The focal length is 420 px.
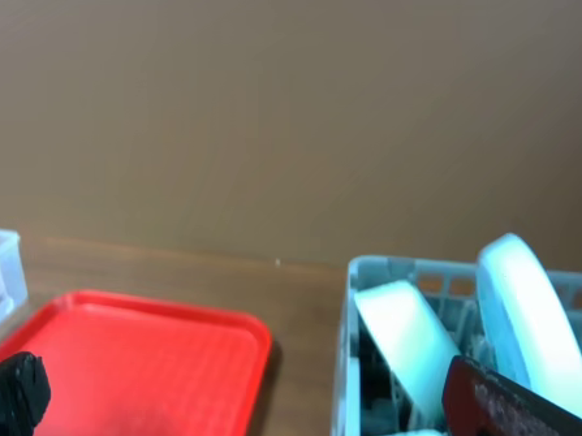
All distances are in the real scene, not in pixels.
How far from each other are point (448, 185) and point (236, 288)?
0.314m

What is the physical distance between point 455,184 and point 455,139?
0.193ft

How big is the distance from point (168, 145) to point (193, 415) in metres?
0.377

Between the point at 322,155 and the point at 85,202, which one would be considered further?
the point at 85,202

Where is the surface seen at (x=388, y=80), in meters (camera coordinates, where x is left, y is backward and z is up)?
(-0.116, -0.528, 0.167)

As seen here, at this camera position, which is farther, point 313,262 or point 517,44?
point 313,262

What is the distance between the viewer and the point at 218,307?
1.801 feet

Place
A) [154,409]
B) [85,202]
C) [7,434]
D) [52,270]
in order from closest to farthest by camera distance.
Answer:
[7,434]
[154,409]
[52,270]
[85,202]

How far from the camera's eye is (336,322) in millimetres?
531

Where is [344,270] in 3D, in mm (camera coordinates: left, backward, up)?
(-77, -640, -77)

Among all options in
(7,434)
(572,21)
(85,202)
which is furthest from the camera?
(85,202)

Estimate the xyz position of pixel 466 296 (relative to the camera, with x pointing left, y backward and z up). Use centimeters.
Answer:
(-18.4, -47.0, -8.3)

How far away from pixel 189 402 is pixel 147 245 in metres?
0.345

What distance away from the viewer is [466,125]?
1.767ft

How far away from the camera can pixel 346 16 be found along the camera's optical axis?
0.505 meters

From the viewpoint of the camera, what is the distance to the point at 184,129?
59.4cm

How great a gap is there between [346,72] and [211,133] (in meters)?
0.199

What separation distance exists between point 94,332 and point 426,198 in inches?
18.09

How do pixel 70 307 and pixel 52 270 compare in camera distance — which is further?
pixel 52 270

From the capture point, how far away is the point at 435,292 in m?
0.485

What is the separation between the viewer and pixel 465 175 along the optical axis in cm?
56.4

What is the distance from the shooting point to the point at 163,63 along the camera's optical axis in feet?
1.830

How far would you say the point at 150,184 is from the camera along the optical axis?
0.640 meters
